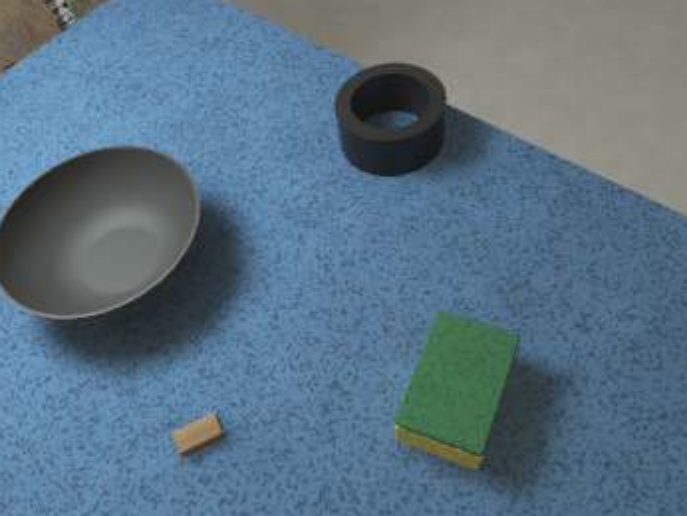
Question: the depth at the block at pixel 199,435 (inches)? A rough figure will do.
Answer: 18

Question: the depth at the bowl at pixel 96,235 (inches)? A rough figure will do.
Answer: 23

Question: the depth at the sponge at pixel 457,387 (inches)? A rough figure will do.
Answer: 17

Question: the depth at the point at 517,473 (inches)? A rough figure will do.
Answer: 17

Question: the depth at the point at 666,72 (inches)? A rough figure will do.
Answer: 64

